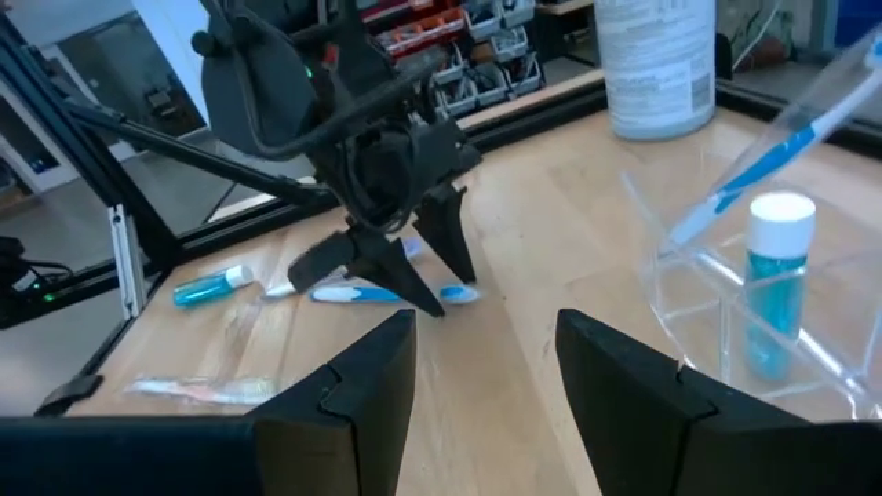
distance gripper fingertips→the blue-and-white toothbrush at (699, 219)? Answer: 0.192 meters
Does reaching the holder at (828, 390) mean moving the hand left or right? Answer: right
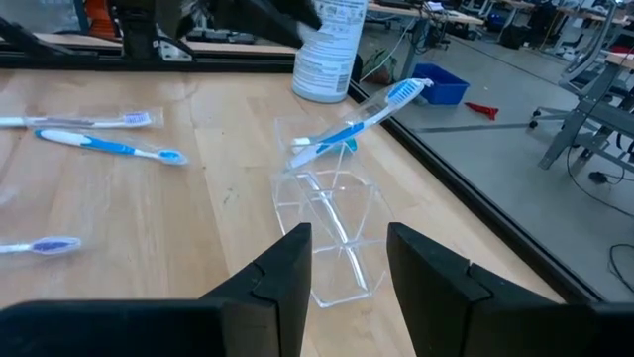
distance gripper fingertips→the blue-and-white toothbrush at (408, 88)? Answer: 0.195 meters
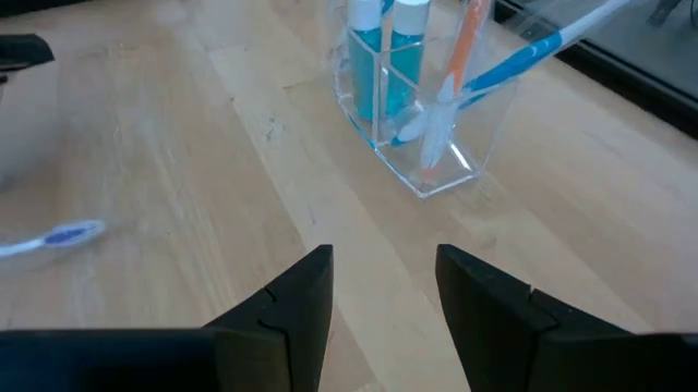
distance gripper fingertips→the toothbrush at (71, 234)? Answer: 0.220 meters
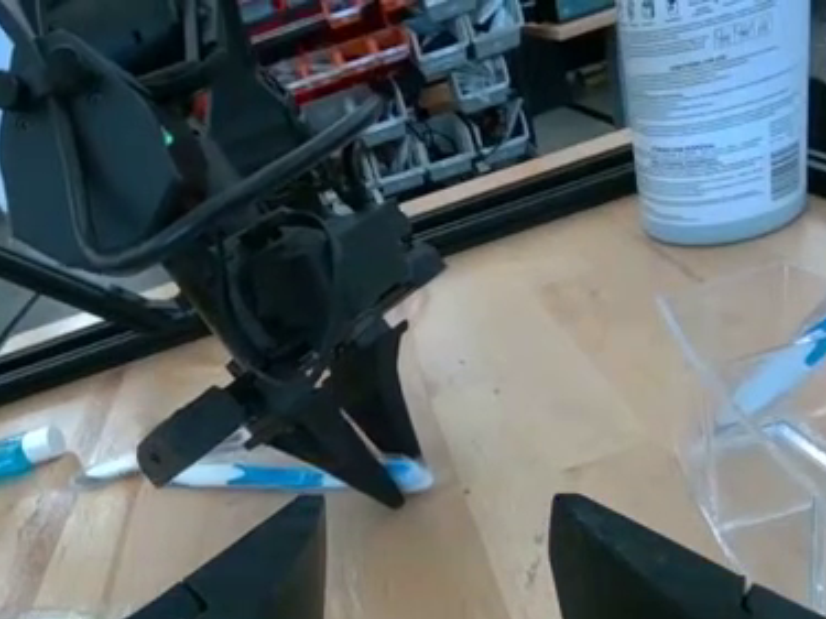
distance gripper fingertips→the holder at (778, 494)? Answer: 0.233 meters
